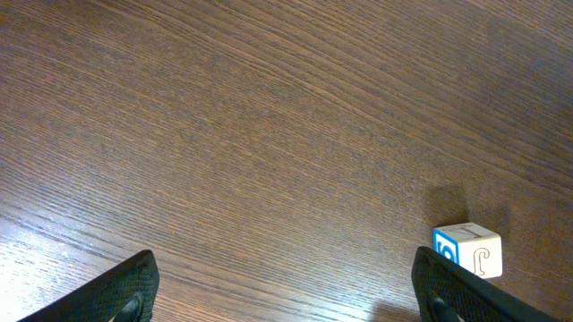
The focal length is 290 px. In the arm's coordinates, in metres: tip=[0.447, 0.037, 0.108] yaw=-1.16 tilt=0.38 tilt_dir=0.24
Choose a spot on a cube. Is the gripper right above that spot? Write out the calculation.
Cube: at (468, 244)
Going straight down, the gripper lands at: (275, 195)
Error right in the image ~ 0.130 m
Error up in the image ~ -0.028 m
Image right, in the arm's axes = (cos(yaw), sin(yaw)) = (cos(-1.16), sin(-1.16)) = (0.399, -0.917)
Image up, in the arm's axes = (-sin(yaw), cos(yaw)) = (0.917, 0.399)
Move = error right * image right + error up * image up = 0.130 * (0.399, -0.917) + (-0.028) * (0.917, 0.399) = (0.026, -0.130) m
Goal = tip + move = (0.447, 0.037) + (0.026, -0.130) = (0.473, -0.093) m
Distance to move = sqrt(0.026**2 + (-0.130)**2) = 0.133 m
Lined up (within 0.02 m)? 0.133 >= 0.02, so no
